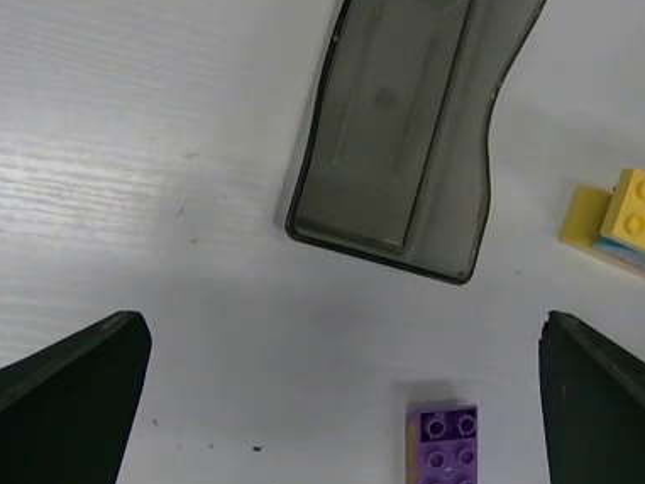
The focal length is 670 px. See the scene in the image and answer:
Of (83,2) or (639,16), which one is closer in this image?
(83,2)

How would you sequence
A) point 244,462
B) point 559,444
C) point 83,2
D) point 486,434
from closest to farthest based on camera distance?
point 559,444 < point 83,2 < point 244,462 < point 486,434

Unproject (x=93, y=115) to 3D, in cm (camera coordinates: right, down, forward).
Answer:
(-10.1, -5.6, 29.8)

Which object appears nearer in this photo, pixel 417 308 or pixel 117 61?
pixel 117 61

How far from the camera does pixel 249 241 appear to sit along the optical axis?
1.032 feet

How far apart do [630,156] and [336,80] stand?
168 mm

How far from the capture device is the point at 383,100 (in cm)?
32.6

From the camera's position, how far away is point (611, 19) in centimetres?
35.1

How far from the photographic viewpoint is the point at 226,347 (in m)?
0.314

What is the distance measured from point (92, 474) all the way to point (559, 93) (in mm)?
307

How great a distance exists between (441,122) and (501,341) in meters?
0.117

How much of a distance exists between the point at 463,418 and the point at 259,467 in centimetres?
10.1

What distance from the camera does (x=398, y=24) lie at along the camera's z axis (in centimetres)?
32.6

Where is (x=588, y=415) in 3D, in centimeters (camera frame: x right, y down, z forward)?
(4.5, 2.9, 11.0)

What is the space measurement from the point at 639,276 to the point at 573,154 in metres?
0.079

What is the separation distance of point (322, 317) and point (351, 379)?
35mm

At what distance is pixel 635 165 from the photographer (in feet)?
1.173

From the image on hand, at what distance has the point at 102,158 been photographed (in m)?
0.300

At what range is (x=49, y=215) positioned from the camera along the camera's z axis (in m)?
0.296

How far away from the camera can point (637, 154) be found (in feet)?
1.173

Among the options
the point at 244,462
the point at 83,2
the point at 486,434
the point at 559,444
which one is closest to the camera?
the point at 559,444

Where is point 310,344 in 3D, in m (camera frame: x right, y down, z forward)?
(-0.006, 0.050, 0.322)

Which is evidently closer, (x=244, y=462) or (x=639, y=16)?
(x=244, y=462)
